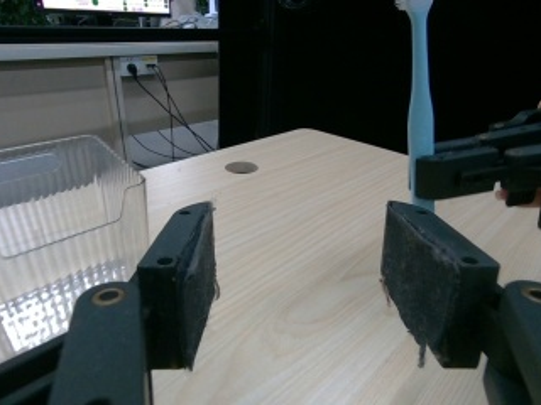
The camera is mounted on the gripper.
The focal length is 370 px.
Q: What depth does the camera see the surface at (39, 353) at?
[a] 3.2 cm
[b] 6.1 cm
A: b
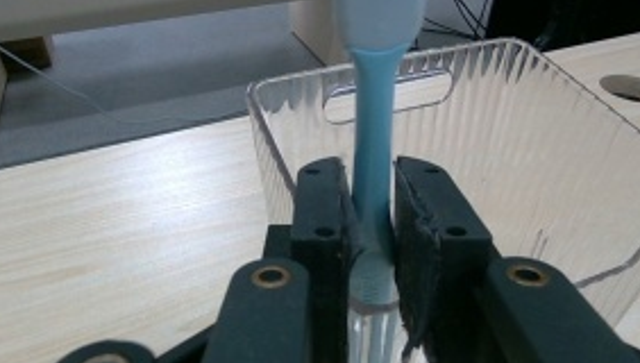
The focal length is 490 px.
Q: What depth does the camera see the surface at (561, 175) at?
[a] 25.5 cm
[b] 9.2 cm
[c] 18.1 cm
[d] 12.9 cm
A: c
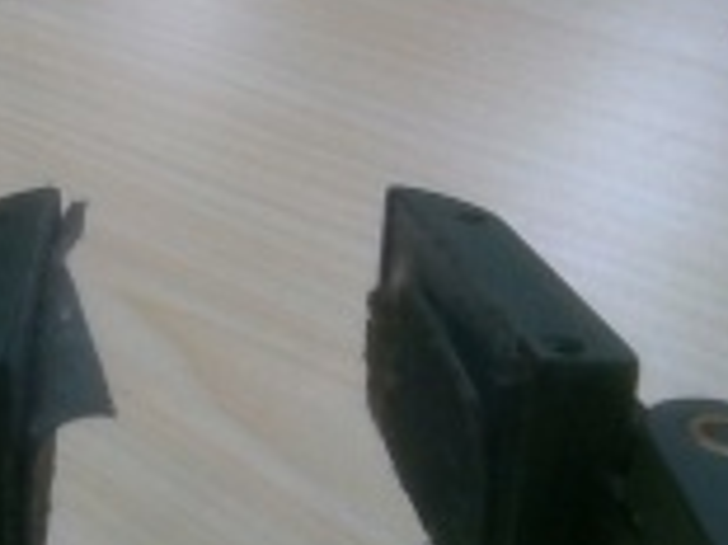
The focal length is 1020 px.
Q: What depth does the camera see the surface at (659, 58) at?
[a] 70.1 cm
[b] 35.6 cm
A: b
